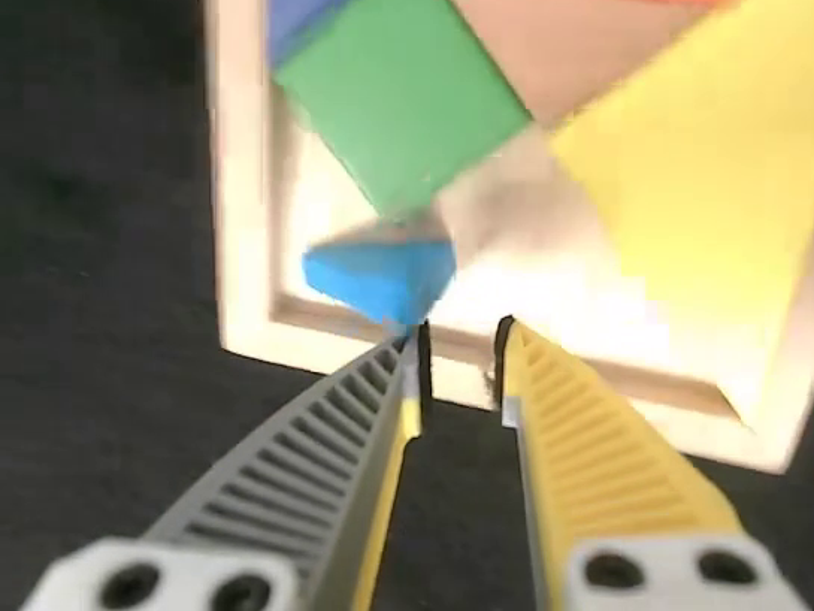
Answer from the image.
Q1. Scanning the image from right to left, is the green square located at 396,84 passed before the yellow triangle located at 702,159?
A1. no

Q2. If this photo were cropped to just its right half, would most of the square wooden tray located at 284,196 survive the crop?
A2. no

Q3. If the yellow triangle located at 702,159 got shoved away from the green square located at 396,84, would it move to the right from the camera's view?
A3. yes

